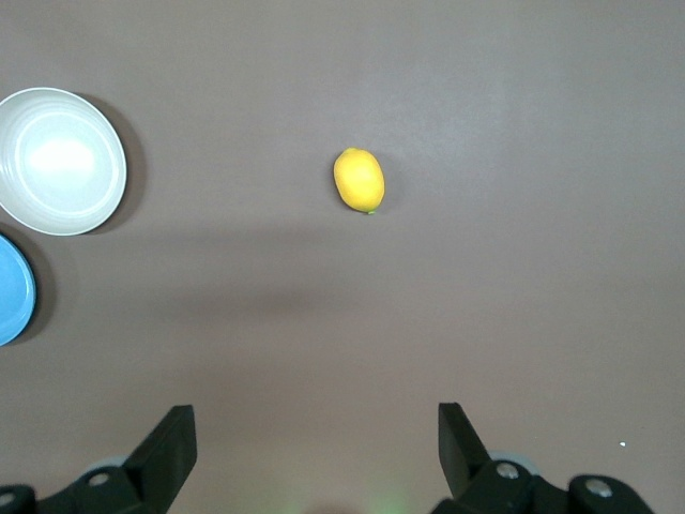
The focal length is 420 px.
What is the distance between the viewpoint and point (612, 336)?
24.42 inches

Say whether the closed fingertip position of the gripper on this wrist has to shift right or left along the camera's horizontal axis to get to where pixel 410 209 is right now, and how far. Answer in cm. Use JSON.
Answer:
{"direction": "right", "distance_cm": 10.4}

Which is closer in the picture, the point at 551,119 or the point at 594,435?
the point at 551,119

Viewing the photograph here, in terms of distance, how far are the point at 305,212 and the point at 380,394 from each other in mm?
303

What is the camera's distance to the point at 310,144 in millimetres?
574

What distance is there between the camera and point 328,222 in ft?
1.95

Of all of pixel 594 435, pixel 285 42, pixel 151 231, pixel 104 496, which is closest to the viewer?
pixel 104 496

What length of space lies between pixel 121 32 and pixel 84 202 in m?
0.24

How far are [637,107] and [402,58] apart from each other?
1.068 ft

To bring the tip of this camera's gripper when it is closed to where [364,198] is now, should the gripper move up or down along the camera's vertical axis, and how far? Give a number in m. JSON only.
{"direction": "up", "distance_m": 0.137}

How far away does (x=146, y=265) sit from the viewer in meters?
0.61

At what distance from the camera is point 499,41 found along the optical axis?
54.4 centimetres

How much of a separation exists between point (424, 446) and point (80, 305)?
57.6 centimetres

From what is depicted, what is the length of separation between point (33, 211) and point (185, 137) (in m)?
0.24

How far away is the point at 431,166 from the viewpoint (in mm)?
577

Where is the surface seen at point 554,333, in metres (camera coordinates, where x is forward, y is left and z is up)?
(0.621, -0.316, -0.113)

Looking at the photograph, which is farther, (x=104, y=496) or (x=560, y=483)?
(x=560, y=483)

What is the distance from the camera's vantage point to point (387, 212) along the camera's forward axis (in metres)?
0.59

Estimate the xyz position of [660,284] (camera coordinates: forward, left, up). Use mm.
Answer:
(603, -465, -38)

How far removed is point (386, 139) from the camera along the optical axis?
571mm

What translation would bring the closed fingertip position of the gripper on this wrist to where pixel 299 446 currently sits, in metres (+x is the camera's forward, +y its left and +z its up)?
(0.498, 0.063, -0.241)

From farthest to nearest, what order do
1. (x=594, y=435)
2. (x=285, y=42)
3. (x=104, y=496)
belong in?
(x=594, y=435), (x=285, y=42), (x=104, y=496)

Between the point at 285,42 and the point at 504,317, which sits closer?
the point at 285,42

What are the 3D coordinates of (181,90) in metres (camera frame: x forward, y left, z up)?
(0.563, 0.224, 0.230)

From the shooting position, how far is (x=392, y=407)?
64.7 centimetres

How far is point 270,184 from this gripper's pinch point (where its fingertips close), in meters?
0.46

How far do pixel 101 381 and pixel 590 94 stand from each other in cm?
83.3
